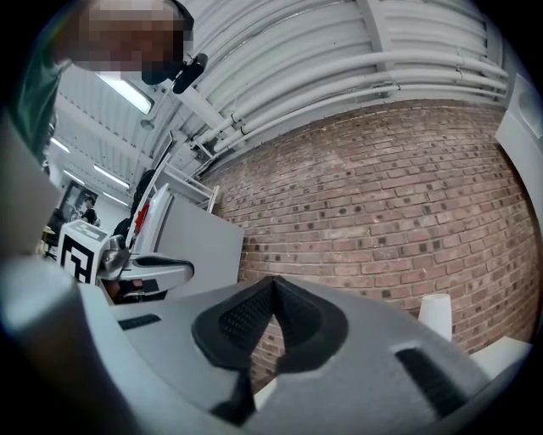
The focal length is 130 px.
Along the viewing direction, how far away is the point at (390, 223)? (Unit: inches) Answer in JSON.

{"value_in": 19}

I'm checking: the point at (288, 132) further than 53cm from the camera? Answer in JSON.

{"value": true}

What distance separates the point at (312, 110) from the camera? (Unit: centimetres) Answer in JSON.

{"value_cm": 101}

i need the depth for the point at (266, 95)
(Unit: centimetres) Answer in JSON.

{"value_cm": 89}

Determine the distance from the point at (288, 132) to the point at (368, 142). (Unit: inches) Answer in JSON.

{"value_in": 32}

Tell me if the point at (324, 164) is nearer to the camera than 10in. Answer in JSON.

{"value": false}

